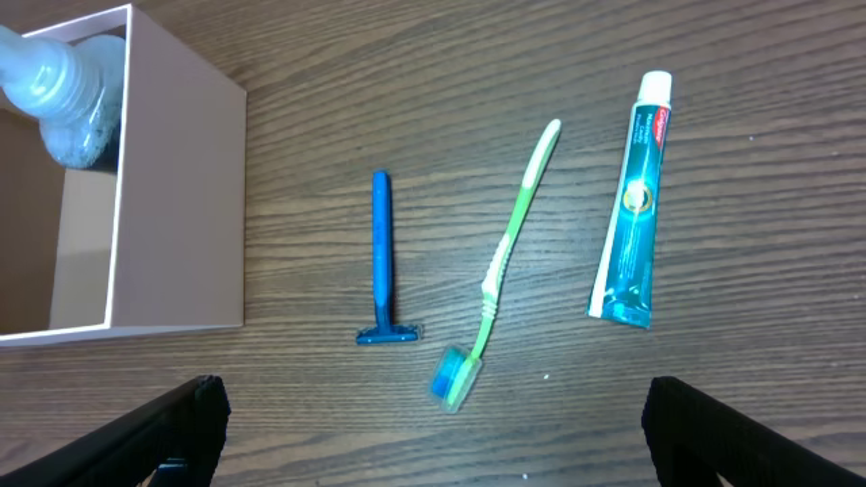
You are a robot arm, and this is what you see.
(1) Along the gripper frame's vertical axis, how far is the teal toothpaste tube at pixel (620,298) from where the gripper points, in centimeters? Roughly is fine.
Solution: Down by 6 cm.
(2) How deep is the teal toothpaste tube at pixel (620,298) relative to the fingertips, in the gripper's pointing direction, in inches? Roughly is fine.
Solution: Approximately 5 in.
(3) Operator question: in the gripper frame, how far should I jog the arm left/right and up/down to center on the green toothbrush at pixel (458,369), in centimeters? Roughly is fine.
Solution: Right by 2 cm, down by 10 cm.
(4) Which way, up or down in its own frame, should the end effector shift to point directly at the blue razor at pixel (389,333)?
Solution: Down.
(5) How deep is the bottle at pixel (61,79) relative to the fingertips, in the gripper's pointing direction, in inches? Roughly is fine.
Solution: Approximately 6 in.
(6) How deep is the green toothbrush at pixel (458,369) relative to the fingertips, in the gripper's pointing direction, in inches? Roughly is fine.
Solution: Approximately 5 in.
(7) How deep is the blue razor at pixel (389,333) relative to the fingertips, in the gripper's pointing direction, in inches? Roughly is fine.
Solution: Approximately 6 in.
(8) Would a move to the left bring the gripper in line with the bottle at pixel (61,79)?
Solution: Yes.
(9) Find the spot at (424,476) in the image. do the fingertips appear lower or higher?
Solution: Higher.
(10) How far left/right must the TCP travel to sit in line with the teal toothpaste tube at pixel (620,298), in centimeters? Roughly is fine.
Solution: Right by 11 cm.
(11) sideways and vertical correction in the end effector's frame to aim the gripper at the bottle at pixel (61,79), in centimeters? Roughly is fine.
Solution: Left by 19 cm, up by 5 cm.
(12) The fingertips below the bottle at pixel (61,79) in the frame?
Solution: Yes.
